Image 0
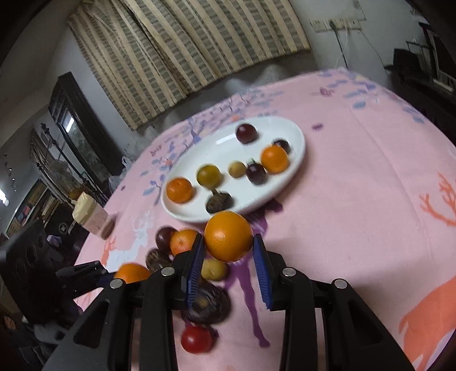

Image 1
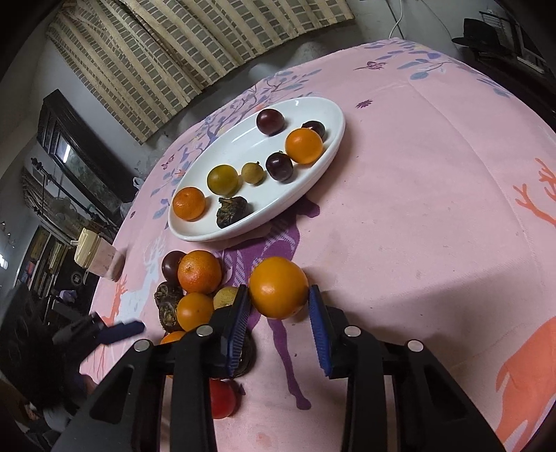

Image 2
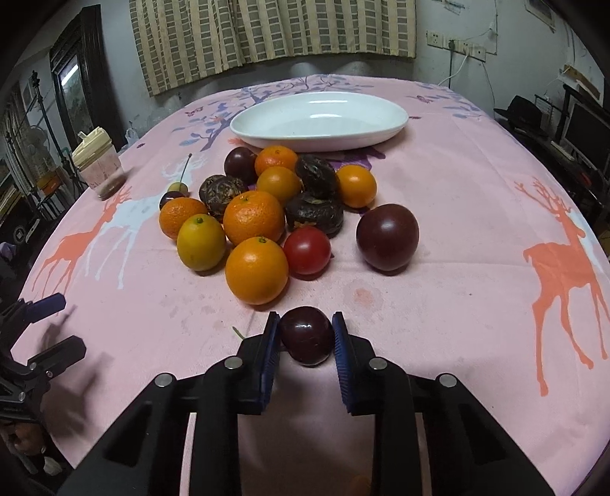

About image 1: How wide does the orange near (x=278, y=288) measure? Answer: It measures about 3.6 centimetres.
